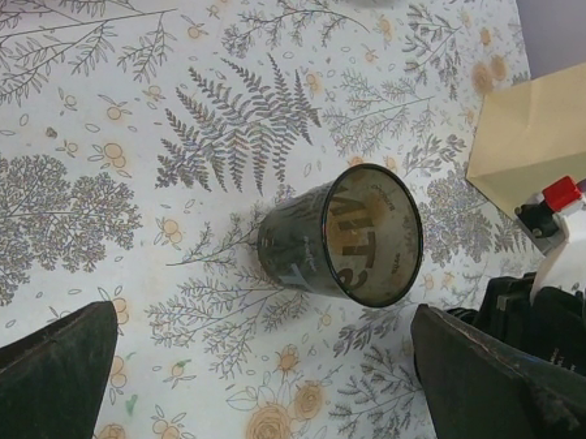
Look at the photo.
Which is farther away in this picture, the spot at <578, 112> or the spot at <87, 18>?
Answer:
The spot at <578, 112>.
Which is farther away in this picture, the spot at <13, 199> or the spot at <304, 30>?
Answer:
The spot at <304, 30>.
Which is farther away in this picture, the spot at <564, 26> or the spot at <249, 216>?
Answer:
The spot at <564, 26>.
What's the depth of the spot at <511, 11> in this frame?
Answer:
0.643 m.
